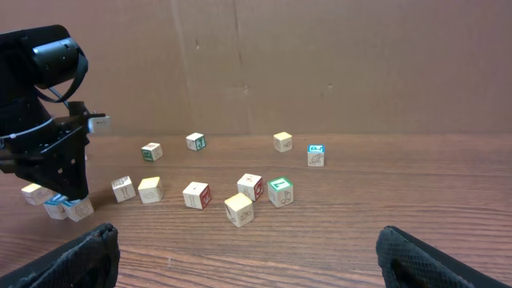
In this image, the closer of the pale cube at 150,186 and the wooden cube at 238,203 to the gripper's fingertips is the wooden cube.
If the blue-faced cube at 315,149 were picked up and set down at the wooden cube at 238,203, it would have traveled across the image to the left.
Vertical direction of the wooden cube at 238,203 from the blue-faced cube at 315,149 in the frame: down
